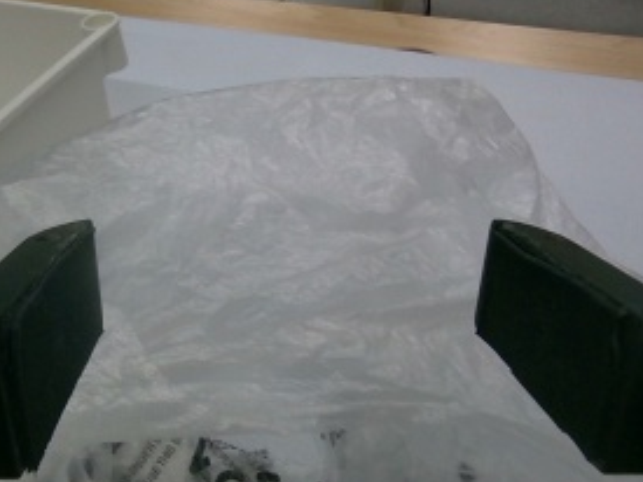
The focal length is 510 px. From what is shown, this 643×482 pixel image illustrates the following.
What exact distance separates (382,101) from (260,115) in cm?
4.5

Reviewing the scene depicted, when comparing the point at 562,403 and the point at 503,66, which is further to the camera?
the point at 503,66

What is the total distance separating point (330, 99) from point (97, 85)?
0.127 m

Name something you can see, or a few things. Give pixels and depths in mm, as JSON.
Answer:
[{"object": "bag", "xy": [293, 188], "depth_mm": 181}]

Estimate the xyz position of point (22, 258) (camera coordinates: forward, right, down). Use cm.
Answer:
(7.6, -4.8, 0.3)

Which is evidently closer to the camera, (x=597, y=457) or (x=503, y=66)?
(x=597, y=457)

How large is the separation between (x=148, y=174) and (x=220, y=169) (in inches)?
0.99

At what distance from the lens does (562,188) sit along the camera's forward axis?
285 mm

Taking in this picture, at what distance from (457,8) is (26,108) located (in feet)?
6.659

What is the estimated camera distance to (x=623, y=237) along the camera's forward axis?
26.2cm

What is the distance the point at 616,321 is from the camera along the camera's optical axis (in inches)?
2.77

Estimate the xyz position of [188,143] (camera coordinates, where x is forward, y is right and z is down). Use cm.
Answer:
(17.6, -4.7, -3.4)

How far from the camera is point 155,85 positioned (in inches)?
13.67

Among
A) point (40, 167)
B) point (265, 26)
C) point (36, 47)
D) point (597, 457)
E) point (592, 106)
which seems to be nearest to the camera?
point (597, 457)

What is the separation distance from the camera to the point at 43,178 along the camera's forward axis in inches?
6.18

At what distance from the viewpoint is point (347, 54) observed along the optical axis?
377 millimetres

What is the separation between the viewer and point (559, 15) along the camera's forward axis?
1894 millimetres

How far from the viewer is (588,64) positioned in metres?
0.408
